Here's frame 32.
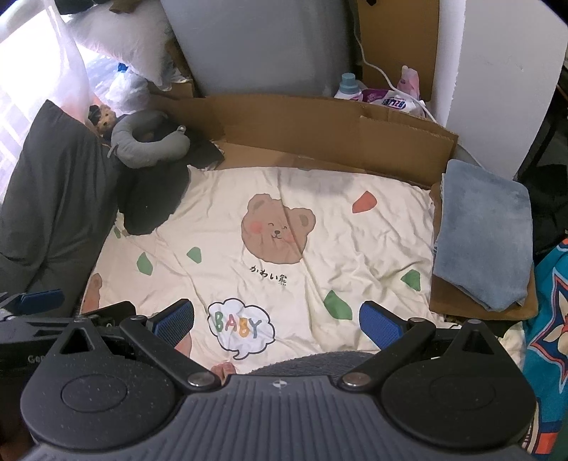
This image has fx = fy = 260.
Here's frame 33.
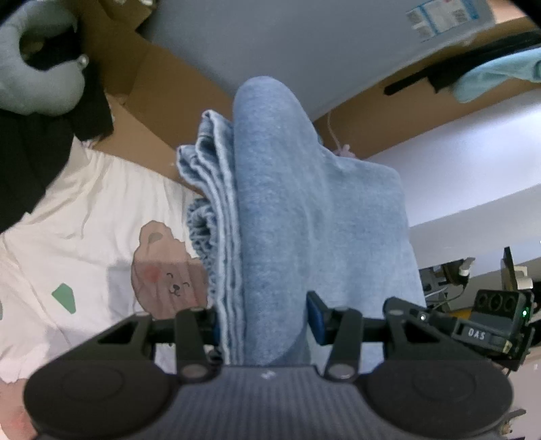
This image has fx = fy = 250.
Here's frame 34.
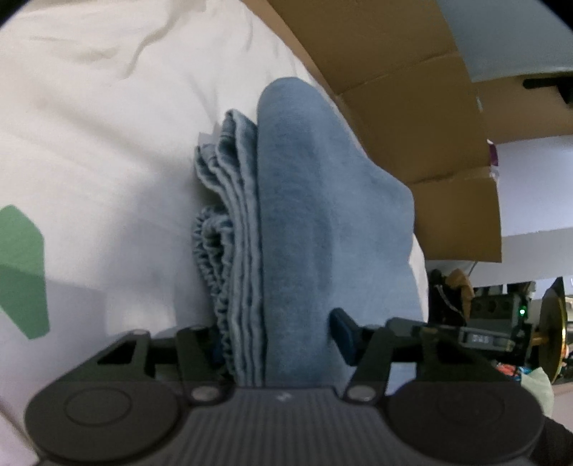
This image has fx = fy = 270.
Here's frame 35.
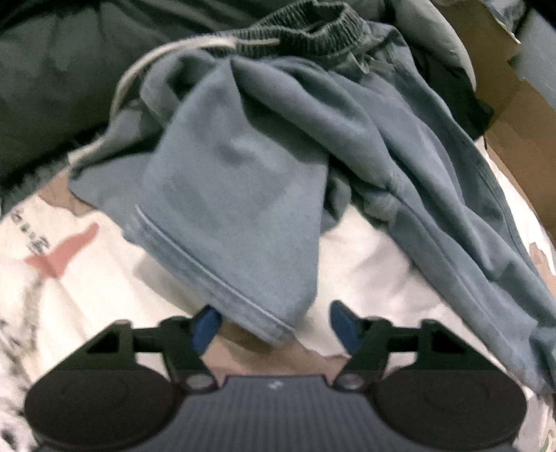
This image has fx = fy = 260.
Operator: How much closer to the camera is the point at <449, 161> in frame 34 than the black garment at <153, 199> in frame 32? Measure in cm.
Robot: 42.8
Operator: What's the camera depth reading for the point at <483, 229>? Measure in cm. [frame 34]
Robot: 37.5
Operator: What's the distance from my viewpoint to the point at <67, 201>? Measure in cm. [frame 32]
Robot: 63.1
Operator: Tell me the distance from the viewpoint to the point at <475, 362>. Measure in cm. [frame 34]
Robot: 6.2
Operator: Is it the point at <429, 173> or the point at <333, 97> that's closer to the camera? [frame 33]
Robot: point at <333, 97>
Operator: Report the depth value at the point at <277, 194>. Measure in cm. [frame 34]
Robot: 11.8
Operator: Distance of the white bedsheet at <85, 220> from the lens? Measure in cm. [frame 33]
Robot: 39.4
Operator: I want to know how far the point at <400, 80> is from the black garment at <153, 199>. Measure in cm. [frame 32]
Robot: 87.5
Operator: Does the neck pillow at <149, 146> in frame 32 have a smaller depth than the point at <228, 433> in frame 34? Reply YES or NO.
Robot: NO
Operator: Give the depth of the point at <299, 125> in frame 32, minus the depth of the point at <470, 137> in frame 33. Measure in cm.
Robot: 23.6
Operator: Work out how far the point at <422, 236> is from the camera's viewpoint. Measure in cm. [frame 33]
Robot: 60.4
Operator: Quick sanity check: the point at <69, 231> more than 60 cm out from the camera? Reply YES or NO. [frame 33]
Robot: NO
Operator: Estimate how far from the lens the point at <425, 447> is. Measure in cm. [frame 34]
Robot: 3.6
